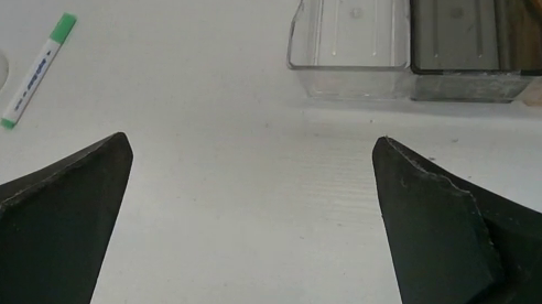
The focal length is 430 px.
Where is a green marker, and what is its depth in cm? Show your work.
Location: (34, 75)
Edges: (5, 127), (70, 15)
Size in the image = sqrt((70 - 5)**2 + (127 - 15)**2) = 129 px
Actual size ~ 12.3 cm
Depth = focal length * actual size / size in the image = 430 * 12.3 / 129 = 41.0 cm
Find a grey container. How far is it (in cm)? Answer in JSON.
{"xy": [478, 32], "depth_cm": 33.6}
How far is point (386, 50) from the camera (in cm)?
34.9
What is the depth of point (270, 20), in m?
0.381
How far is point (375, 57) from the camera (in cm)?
34.9
